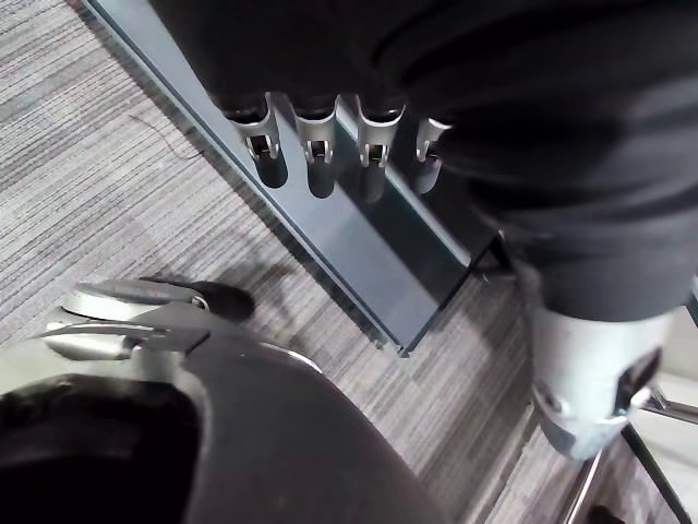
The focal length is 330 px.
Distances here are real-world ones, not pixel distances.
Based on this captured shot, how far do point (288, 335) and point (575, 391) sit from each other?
555 millimetres

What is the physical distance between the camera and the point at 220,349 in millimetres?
138

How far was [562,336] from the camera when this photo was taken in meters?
0.090

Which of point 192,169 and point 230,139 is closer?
point 230,139

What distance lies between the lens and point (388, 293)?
536 millimetres

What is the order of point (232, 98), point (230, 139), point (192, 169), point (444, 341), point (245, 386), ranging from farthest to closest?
point (444, 341) > point (192, 169) > point (230, 139) > point (245, 386) > point (232, 98)

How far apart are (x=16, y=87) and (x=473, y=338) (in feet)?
3.053

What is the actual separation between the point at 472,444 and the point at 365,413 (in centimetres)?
28.0

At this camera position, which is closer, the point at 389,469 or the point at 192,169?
the point at 389,469

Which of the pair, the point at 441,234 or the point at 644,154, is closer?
the point at 644,154

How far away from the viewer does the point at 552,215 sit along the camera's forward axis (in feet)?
0.213

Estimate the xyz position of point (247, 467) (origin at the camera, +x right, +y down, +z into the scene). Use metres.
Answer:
(-0.029, 0.050, 0.086)

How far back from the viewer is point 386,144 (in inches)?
5.65

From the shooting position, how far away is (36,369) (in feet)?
0.441

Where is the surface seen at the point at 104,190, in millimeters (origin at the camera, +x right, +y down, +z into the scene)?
(-396, -127, 517)

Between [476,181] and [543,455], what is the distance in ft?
3.245

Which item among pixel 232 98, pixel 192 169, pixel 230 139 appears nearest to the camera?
pixel 232 98

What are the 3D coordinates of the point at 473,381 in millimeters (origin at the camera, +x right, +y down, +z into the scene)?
(264, 251, 767)

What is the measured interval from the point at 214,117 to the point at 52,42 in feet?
1.023

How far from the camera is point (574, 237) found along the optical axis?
0.219 ft

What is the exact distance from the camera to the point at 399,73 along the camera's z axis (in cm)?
6.2

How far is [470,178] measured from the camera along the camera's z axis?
76mm

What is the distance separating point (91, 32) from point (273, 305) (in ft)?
1.719
